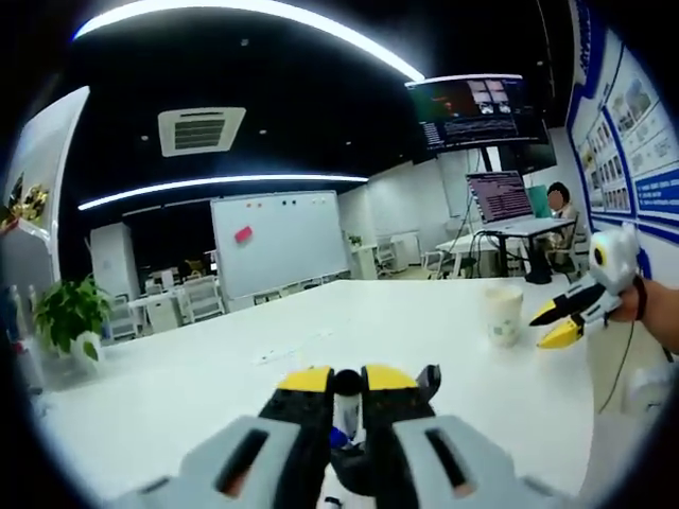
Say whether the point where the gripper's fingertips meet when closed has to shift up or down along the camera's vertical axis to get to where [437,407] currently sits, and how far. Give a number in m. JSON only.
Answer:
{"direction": "down", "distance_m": 0.141}

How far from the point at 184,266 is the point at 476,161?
23.068ft

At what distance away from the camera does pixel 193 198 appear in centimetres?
423.6

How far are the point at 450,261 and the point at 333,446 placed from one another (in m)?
2.489

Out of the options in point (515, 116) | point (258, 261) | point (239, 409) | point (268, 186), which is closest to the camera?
point (239, 409)

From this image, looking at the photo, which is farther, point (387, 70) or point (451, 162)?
point (451, 162)

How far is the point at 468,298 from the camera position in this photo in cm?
58.5

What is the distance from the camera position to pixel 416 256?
16.589ft

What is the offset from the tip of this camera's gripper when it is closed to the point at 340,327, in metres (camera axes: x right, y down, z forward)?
(-0.020, 0.137, 0.461)

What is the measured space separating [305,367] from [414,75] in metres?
2.725

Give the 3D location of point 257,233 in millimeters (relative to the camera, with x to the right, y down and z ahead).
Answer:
(-547, -146, 1261)

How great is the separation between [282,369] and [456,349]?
1.104ft

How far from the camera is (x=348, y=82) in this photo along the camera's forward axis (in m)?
1.998

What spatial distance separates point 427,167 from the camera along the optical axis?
16.042ft

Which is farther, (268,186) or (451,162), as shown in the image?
(268,186)

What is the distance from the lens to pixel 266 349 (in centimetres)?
50.1

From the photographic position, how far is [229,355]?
0.476 m

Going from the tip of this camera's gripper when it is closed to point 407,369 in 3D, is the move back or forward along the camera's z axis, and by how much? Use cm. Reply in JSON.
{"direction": "forward", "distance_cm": 20.5}

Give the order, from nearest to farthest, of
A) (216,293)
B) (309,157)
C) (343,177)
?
1. (216,293)
2. (309,157)
3. (343,177)

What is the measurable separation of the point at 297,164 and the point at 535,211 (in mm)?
4216

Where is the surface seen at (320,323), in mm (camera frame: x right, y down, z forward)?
(-81, 196, 641)

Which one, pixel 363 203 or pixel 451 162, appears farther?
pixel 363 203

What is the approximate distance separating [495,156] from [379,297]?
4.312m

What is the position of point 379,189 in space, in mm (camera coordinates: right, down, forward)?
(856, -1898, 5923)

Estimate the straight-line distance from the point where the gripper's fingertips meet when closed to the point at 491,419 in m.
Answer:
0.221

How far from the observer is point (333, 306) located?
79.5 cm

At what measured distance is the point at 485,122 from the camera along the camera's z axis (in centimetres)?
66.7
